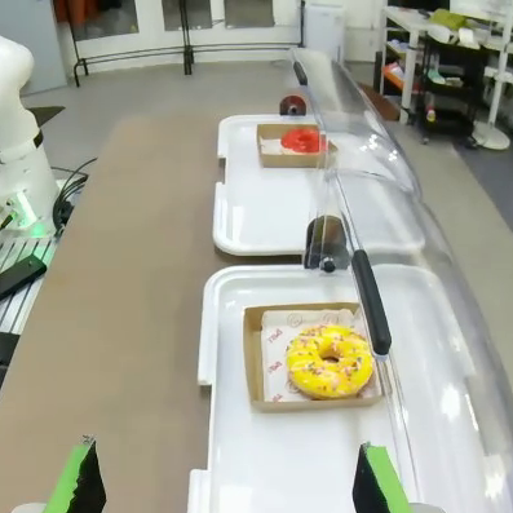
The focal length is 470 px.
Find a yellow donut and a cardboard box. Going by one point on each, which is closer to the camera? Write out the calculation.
Yellow donut: pixel (321, 377), depth ≈ 45.9 cm
Cardboard box: pixel (251, 326), depth ≈ 53.3 cm
Comparison: 45.9 < 53.3
Closer to the camera: yellow donut
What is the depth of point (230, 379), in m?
0.500
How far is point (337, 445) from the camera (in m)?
0.438
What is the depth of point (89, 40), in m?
3.727
